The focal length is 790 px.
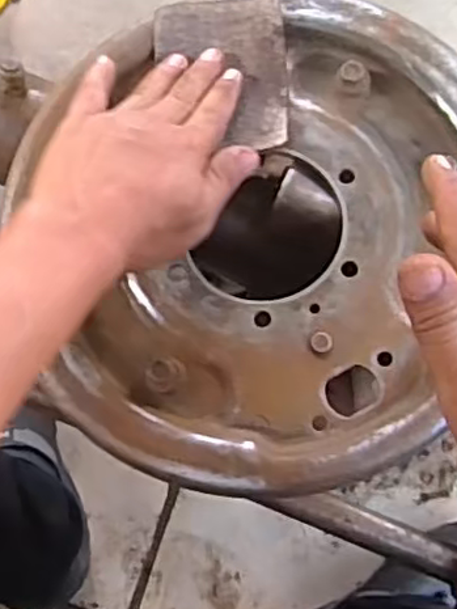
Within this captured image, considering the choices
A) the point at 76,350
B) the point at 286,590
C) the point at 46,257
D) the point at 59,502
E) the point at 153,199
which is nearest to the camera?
the point at 46,257

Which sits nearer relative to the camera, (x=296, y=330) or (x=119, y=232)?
(x=119, y=232)

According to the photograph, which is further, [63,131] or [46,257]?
[63,131]

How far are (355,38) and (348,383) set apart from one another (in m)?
0.207

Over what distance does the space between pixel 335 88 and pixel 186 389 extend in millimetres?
201

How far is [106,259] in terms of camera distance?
1.243 ft

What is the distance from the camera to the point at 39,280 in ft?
1.159

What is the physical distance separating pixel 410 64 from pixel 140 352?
23.1 centimetres

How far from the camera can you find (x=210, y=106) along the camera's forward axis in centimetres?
46.1

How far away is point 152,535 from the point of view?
2.484ft

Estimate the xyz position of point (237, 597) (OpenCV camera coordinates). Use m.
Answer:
(0.009, 0.279, 0.740)

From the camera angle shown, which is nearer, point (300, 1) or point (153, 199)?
point (153, 199)

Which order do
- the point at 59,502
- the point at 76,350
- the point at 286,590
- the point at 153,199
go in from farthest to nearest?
the point at 286,590 → the point at 59,502 → the point at 76,350 → the point at 153,199

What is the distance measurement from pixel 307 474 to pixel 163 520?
0.388m

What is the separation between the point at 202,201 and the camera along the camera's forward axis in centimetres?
42.8

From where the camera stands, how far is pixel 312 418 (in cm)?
42.5

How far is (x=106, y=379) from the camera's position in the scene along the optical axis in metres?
0.439

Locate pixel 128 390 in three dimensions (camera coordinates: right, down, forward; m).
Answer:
(-0.056, 0.049, 0.443)

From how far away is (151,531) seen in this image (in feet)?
2.487

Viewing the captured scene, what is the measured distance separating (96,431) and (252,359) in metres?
0.094

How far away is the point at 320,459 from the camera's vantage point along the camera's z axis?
16.03 inches

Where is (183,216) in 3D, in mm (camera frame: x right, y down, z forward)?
(-23, -46, 417)

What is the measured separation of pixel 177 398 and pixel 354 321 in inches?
4.26
